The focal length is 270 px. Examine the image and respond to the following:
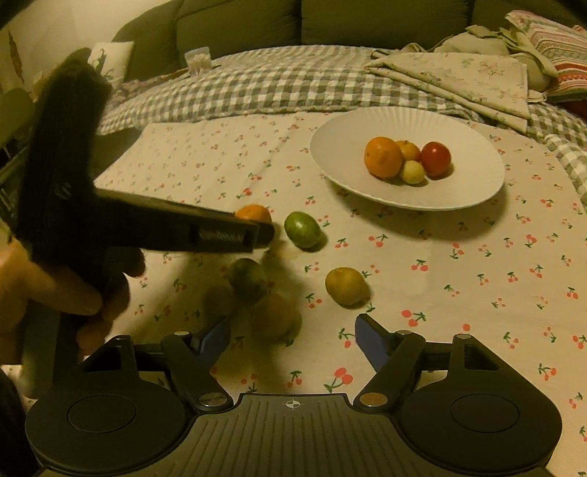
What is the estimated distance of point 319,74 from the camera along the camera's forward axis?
1.389 feet

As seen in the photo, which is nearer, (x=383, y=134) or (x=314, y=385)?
(x=314, y=385)

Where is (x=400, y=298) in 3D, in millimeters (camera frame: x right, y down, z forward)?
(77, 32, 188)

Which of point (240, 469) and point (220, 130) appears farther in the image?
point (220, 130)

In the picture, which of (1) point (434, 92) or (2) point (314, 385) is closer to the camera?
(2) point (314, 385)

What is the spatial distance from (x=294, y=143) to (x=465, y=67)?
1.358 ft

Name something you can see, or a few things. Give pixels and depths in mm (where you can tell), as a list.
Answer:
- yellow fruit (346, 286): 181 mm
- white plate (473, 183): 221 mm
- dark green fruit (246, 276): 198 mm
- brownish fruit (273, 315): 173 mm
- tangerine (253, 214)

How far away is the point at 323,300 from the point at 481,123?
359 mm

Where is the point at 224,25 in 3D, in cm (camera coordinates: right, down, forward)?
(-27.3, -89.4, 77.0)

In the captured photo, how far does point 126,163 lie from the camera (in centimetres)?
44.6

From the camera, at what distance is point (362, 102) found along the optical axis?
1.236 feet

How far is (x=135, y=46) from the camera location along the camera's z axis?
87.1cm

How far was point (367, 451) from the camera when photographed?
41mm

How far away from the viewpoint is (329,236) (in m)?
0.239

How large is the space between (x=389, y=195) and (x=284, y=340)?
15.4 cm

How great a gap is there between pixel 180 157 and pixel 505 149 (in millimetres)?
494

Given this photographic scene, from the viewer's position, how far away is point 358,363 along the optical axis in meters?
0.163

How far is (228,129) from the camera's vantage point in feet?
1.431
